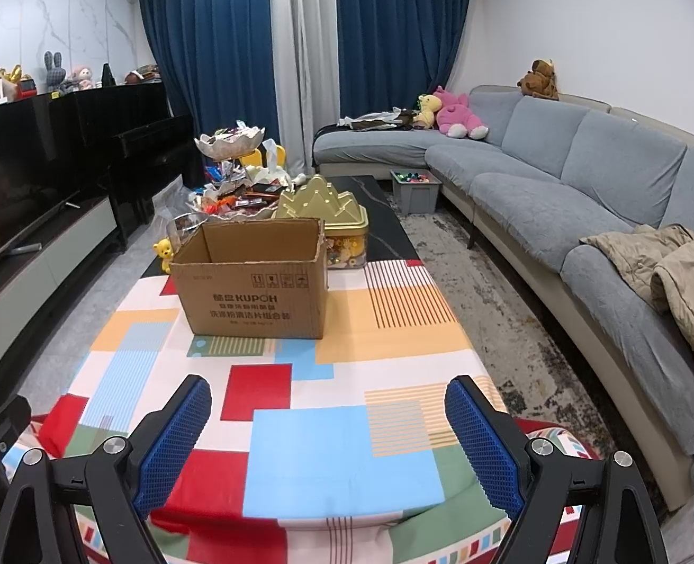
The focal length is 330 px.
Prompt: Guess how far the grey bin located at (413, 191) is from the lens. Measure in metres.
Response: 1.900 m

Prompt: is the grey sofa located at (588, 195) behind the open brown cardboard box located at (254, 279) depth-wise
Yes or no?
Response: yes

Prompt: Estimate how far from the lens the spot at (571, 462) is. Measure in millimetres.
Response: 65 mm

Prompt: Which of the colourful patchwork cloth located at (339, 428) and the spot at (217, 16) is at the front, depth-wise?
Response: the colourful patchwork cloth located at (339, 428)

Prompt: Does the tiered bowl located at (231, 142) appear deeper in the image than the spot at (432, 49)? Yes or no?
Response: no

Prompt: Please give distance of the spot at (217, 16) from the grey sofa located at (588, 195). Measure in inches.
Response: 117.7 in

